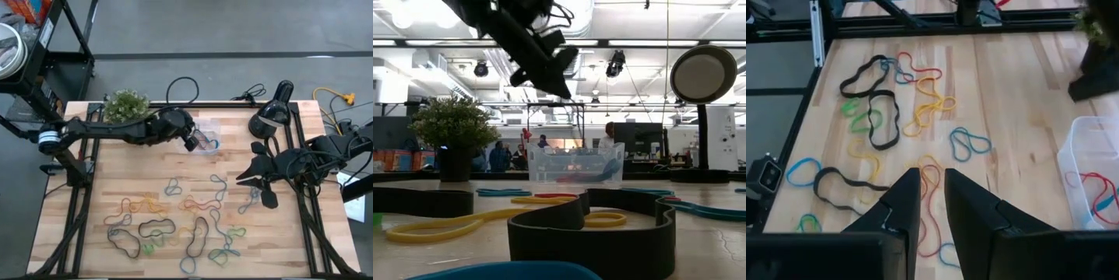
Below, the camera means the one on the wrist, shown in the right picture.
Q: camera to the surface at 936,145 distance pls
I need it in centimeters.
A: 47.0 centimeters
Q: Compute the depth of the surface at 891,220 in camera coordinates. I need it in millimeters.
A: 64 millimeters
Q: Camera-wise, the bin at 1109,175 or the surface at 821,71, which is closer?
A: the bin at 1109,175
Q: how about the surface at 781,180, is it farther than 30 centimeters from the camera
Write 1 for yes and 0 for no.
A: 1
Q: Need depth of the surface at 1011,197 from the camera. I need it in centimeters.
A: 41.6 centimeters
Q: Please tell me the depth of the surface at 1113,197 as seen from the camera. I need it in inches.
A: 16.0 inches
